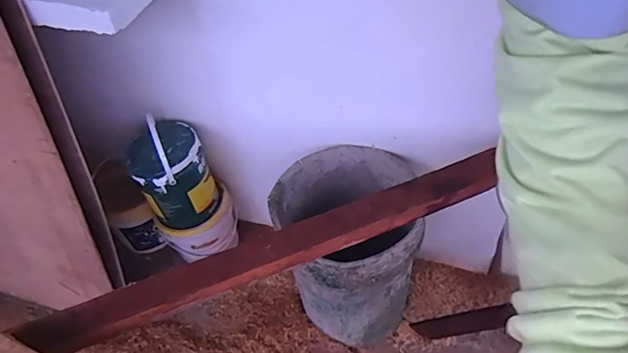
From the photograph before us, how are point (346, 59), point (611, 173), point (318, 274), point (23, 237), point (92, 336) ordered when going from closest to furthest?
1. point (611, 173)
2. point (92, 336)
3. point (318, 274)
4. point (23, 237)
5. point (346, 59)

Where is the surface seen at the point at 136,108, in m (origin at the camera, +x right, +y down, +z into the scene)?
(-0.411, -0.158, 1.032)

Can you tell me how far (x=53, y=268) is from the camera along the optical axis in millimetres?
1035

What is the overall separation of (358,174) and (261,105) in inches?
14.10

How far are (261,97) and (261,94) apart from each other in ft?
0.04

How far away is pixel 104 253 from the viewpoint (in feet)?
3.15

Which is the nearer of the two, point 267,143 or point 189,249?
point 189,249

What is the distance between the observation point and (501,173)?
32.2cm

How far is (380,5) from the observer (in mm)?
1112

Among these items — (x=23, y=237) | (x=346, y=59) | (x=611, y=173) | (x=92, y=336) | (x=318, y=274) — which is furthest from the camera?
(x=346, y=59)

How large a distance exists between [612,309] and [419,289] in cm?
90.4

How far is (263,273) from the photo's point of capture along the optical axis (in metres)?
0.65

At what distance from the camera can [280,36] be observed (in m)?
1.08

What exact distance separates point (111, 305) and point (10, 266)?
68.2 cm

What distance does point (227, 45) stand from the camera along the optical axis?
1.02m

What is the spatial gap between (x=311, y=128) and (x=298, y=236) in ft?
2.17

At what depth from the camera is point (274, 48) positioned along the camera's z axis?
1.09 m

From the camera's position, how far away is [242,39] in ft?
3.36

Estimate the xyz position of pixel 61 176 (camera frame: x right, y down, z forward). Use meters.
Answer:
(-0.468, -0.001, 0.828)

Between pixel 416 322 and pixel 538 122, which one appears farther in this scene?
pixel 416 322

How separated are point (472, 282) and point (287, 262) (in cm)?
66.7

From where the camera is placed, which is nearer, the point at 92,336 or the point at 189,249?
the point at 92,336

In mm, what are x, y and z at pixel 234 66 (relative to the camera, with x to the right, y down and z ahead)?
(-193, -266, 1076)
